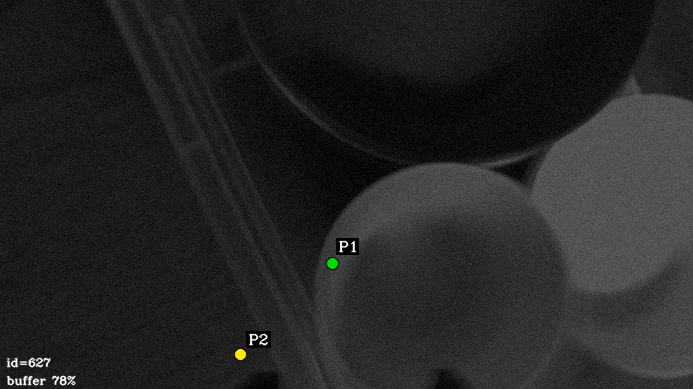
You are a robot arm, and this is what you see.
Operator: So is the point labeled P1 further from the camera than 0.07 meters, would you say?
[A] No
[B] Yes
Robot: [B] Yes
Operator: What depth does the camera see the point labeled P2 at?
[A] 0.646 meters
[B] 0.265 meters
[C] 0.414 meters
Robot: [B] 0.265 meters
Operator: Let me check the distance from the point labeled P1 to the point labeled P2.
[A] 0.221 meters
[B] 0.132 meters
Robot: [B] 0.132 meters
